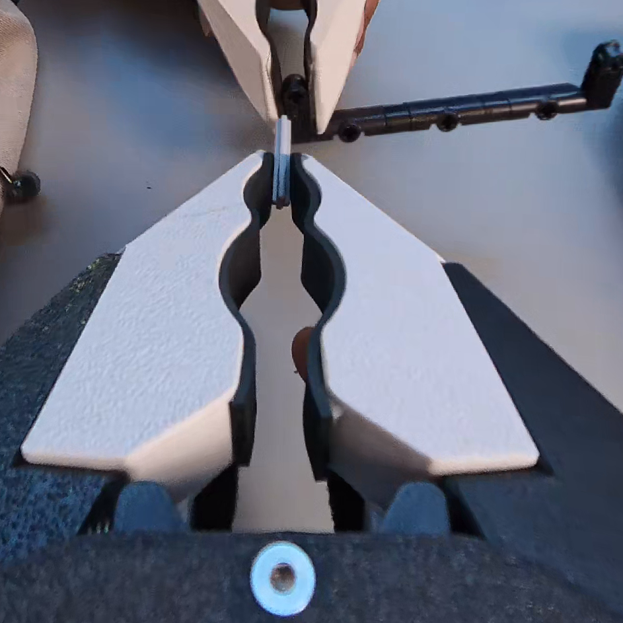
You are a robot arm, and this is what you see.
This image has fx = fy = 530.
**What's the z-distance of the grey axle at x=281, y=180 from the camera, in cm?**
12.9cm

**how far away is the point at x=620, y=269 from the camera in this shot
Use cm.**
21.1cm

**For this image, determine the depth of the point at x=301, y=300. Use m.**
0.206m

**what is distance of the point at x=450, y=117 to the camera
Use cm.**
16.6cm

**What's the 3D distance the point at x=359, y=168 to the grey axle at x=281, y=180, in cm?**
11.0cm

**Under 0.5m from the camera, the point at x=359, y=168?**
Yes

